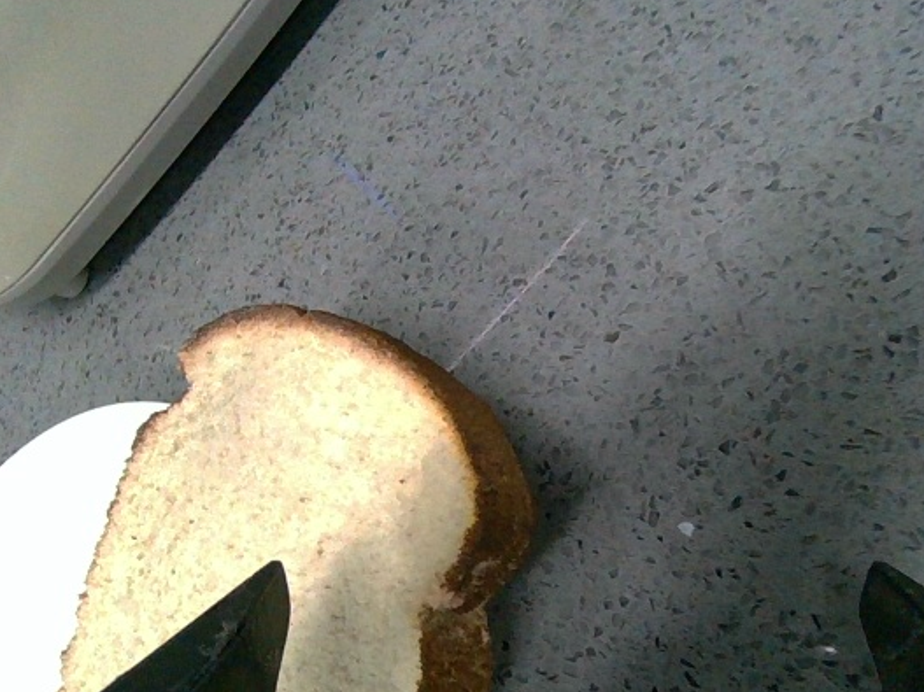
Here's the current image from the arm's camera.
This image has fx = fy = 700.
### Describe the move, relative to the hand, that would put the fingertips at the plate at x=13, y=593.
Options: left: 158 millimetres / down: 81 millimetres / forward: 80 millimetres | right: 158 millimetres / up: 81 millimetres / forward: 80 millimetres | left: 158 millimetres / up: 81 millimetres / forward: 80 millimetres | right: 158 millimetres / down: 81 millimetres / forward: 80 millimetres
left: 158 millimetres / down: 81 millimetres / forward: 80 millimetres

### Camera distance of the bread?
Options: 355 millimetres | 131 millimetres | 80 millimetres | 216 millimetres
131 millimetres

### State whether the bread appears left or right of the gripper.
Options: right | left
left

